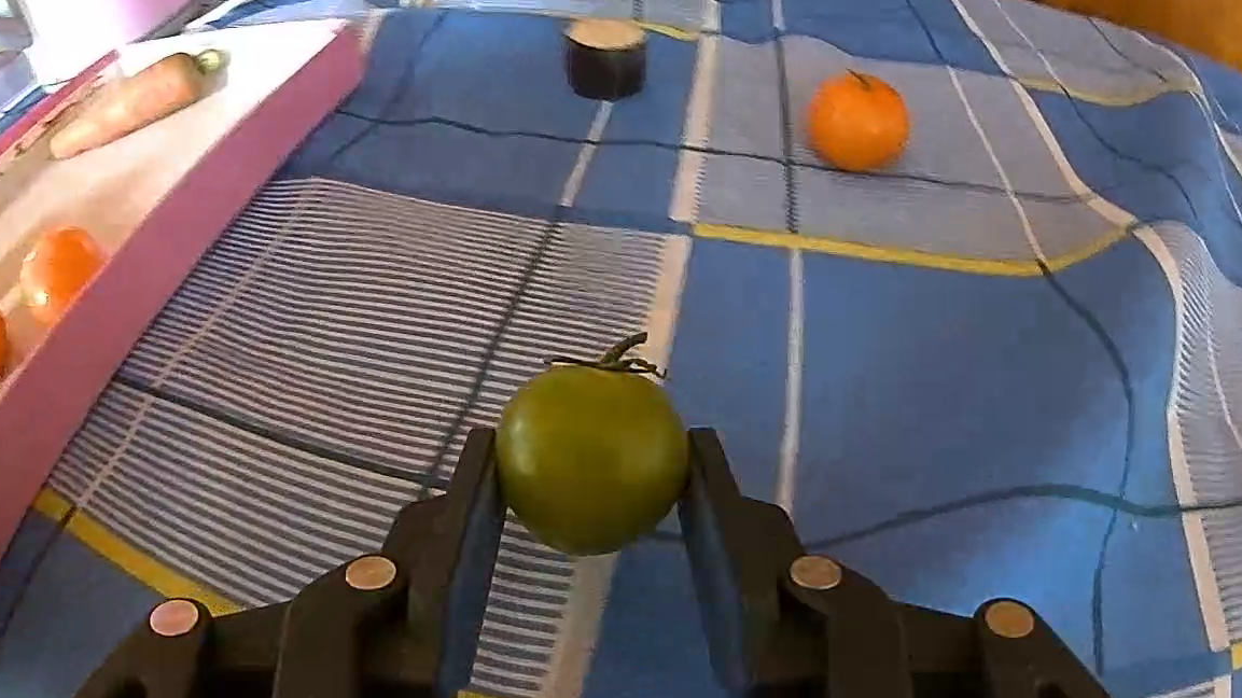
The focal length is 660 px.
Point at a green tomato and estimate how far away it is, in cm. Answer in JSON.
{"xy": [591, 458], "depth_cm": 10.1}
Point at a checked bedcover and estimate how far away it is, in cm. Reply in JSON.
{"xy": [982, 380], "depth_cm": 16.3}
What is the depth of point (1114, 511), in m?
0.113
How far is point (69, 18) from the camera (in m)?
0.318
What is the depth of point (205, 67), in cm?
29.0
